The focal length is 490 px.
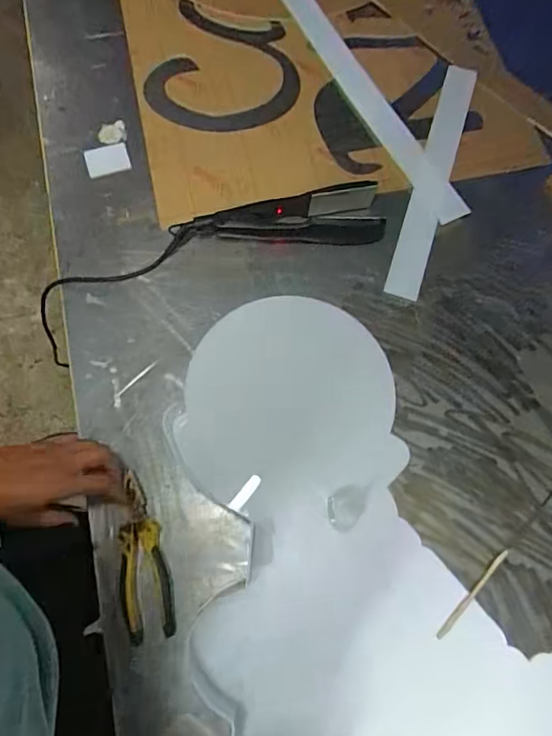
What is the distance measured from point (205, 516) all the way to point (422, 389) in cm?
33.9

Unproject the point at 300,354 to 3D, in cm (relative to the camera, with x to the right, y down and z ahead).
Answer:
(3.4, -1.9, 68.7)

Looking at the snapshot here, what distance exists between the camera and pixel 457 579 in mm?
602

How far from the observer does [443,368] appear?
0.702 metres

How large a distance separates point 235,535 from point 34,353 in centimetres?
113.6

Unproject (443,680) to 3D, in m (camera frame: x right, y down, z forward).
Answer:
(0.192, 0.359, 0.564)

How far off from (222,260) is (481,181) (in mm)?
445

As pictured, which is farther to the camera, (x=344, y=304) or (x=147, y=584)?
(x=344, y=304)

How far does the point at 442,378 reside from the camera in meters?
0.695

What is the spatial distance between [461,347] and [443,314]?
0.182 feet

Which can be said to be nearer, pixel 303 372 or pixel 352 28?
pixel 303 372

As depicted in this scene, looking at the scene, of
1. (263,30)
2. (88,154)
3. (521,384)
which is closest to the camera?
(521,384)

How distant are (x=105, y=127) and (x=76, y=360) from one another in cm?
40.0

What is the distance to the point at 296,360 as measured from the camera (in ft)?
2.252

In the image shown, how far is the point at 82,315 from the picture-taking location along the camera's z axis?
0.703m

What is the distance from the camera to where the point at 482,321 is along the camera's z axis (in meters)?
0.724

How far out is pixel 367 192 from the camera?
72.8 centimetres

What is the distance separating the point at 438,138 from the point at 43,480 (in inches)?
30.83

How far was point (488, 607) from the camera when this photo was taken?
0.590 metres

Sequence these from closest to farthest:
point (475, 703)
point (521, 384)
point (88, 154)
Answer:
point (475, 703), point (521, 384), point (88, 154)

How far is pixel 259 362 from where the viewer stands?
0.687m

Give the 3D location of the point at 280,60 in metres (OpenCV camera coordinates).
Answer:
(0.007, -0.541, 0.863)

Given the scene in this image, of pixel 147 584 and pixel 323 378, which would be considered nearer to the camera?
pixel 147 584
